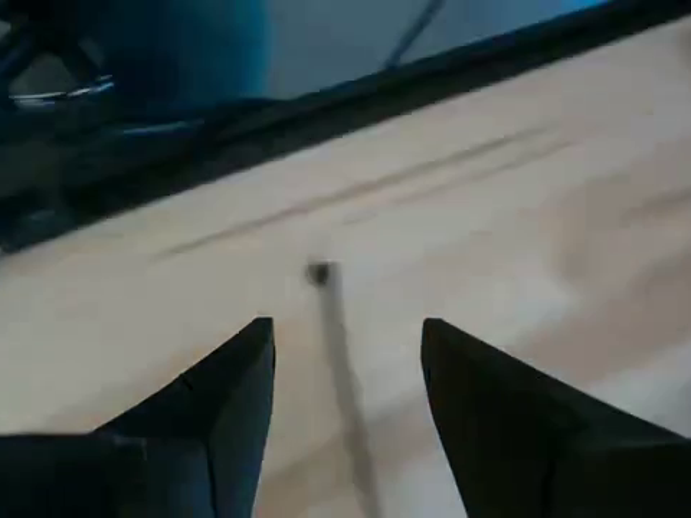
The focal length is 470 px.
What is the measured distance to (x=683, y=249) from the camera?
0.198 meters

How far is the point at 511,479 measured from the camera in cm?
7.0

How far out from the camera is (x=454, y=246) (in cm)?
17.0

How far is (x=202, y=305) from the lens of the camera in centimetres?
14.2

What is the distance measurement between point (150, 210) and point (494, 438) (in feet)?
0.387

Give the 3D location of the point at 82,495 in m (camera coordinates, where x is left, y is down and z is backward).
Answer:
(0.019, 0.018, -0.033)

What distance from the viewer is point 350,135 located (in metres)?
0.168

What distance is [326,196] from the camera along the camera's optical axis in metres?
0.161

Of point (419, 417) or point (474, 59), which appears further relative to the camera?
point (474, 59)

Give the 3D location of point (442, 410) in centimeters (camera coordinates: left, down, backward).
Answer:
(-1.9, 3.0, -9.3)

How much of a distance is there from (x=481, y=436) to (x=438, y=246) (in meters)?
0.097

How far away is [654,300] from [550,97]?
9.0 centimetres

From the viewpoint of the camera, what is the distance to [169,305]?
5.49 inches

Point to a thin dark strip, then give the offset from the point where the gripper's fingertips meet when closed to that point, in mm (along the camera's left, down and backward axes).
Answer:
(339,366), offset (4, 16, -41)

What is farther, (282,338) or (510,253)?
(510,253)

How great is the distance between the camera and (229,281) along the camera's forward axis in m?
0.146

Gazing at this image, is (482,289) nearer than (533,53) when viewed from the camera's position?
Yes

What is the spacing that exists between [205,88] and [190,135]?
1.8 cm
